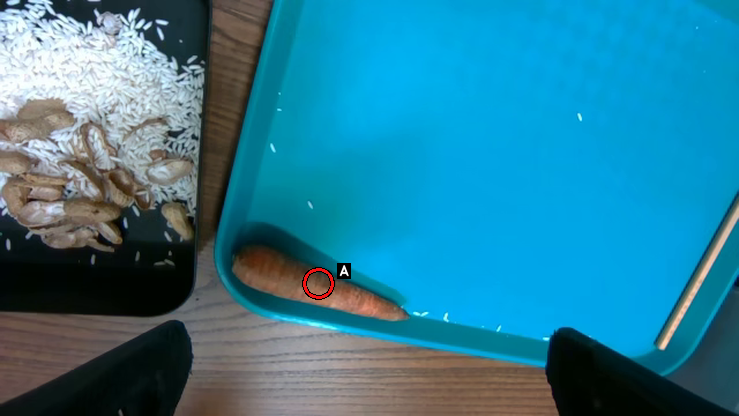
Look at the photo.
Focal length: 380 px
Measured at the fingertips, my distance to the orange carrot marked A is 15 cm.
